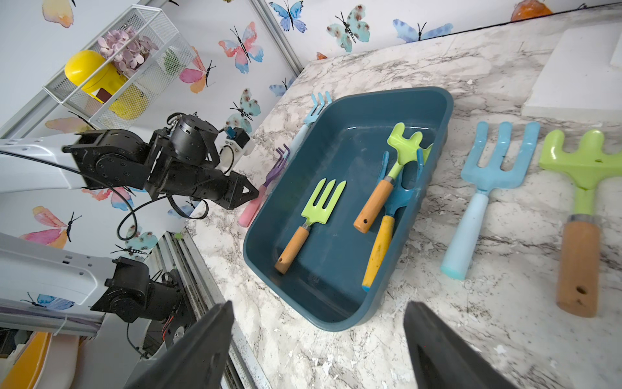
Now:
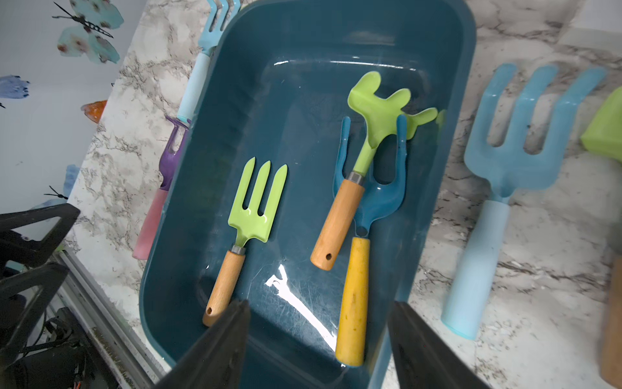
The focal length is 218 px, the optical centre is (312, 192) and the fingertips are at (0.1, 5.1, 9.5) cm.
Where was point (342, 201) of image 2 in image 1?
[377, 190]
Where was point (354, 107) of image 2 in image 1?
[391, 144]
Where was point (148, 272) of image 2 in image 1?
[249, 231]
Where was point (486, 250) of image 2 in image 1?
[469, 220]
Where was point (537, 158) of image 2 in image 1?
[508, 172]
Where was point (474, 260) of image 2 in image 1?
[462, 227]
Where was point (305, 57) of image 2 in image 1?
[365, 125]
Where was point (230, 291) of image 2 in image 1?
[296, 250]
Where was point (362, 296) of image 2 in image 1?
[384, 247]
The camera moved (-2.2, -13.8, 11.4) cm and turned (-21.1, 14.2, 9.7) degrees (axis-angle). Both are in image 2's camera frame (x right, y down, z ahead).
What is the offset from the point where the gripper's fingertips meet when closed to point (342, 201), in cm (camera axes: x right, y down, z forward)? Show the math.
Same point in image 1: (377, 190)
Lens distortion: small
Without the rotation = (377, 190) rotated by (21.1, -14.2, -9.7) degrees = (315, 100)
Parallax in y = 100 − 201 = -101 px
Pixels from centre = 100 − 192 = -92 px
Depth = (focal length × move down − pixels from centre × move ahead) / parallax = (218 × (-13.8) − (-92) × 11.4) / (-101) = (-3008.4 − (-1048.8)) / (-101) = -1959.6 / (-101) = 19.4 cm
Right of the camera = (x − centre x) × depth / focal length = (342 − 312) × 19.4 / 218 = 2.7 cm
Down from the camera = (y − centre y) × depth / focal length = (201 − 192) × 19.4 / 218 = 0.8 cm
From the fingertips = (right, down, depth) − fingertips = (2.7, 0.8, 19.4) − (0.1, 5.1, 9.5) = (2.6, -4.3, 9.9) cm
Between the fingers? no
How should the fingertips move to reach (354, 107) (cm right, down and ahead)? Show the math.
Same point in image 1: (391, 144)
Lens distortion: small
Without the rotation = (391, 144) rotated by (21.1, -14.2, -9.7) degrees = (324, 43)
Parallax in y = 43 − 107 = -64 px
Pixels from centre = 43 − 192 = -149 px
Depth = (focal length × move down − pixels from centre × move ahead) / parallax = (218 × (-13.8) − (-149) × 11.4) / (-64) = (-3008.4 − (-1698.6)) / (-64) = -1309.8 / (-64) = 20.5 cm
Right of the camera ≈ 4.0 cm
Down from the camera ≈ -7.5 cm
From the fingertips = (right, down, depth) − fingertips = (4.0, -7.5, 20.5) − (0.1, 5.1, 9.5) = (3.9, -12.6, 11.0) cm
Between the fingers? no
